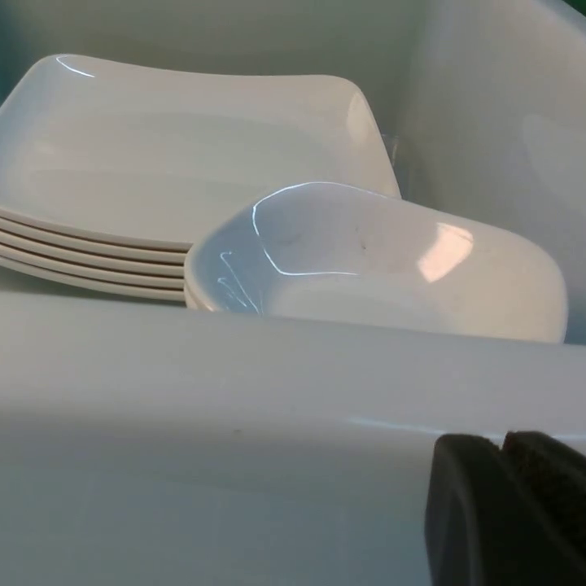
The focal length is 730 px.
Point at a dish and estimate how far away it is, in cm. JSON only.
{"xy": [337, 253], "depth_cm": 29.7}
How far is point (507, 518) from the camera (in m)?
0.092
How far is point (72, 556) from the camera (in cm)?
14.6
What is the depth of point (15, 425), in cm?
12.4
